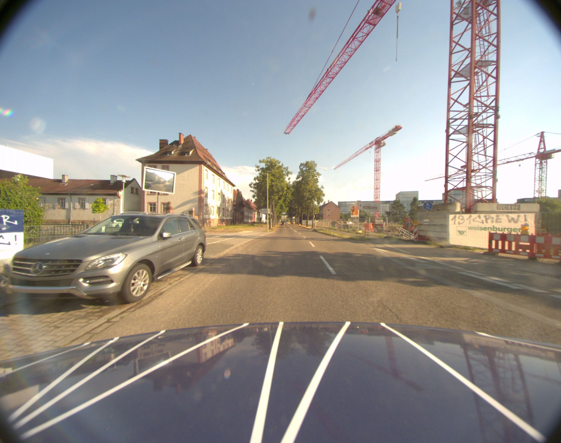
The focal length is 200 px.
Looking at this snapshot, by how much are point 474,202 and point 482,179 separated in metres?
1.79

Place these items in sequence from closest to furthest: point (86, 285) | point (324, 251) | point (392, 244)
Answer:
point (86, 285), point (324, 251), point (392, 244)

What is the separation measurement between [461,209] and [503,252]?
6682 millimetres

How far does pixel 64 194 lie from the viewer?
114 feet

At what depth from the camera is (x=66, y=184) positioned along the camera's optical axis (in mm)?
36971

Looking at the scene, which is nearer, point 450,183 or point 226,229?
point 450,183

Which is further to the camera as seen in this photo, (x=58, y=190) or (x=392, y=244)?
(x=58, y=190)

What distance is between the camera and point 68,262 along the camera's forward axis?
10.3 feet

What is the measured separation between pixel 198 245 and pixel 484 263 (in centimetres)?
1104

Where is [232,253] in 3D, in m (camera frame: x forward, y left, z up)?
(10.09, 2.54, -1.50)

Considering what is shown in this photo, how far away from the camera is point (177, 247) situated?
17.2 ft

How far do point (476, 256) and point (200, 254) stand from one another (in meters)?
12.0

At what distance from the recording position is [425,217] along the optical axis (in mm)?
16088

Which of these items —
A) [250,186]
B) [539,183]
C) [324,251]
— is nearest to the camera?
[324,251]

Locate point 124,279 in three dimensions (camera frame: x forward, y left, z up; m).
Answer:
(3.42, 2.73, -0.97)

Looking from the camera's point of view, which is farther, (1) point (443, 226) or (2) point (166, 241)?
(1) point (443, 226)

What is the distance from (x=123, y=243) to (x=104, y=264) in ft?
2.96

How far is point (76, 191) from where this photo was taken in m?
34.9

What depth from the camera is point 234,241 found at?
49.0 feet

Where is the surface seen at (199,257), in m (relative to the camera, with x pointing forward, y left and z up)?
(6.71, 2.80, -1.15)

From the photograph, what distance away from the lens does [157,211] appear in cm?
3481

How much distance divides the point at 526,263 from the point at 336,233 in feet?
55.1

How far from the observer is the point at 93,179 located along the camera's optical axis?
38.3 metres
